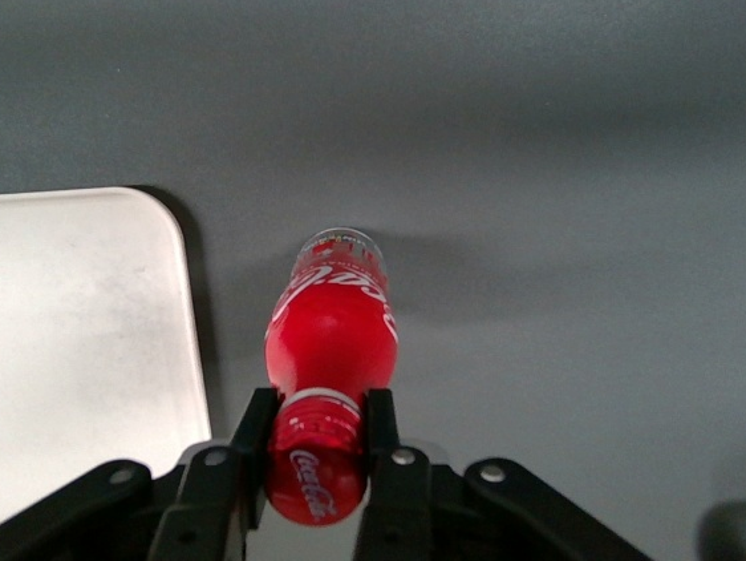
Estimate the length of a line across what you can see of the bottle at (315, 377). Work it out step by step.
True span: about 3.9 cm
Edges: (268, 377), (390, 377)
Span in pixels = 390 - 268 = 122 px
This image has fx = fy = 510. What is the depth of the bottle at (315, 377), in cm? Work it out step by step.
Depth = focal length * true span / span in pixels = 510 * 3.9 / 122 = 16.3 cm
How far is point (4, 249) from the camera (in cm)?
29.6
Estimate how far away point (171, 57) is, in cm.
27.5
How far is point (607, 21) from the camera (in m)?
0.27
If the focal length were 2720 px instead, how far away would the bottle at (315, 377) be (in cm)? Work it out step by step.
Depth = focal length * true span / span in pixels = 2720 * 3.9 / 122 = 87.0 cm
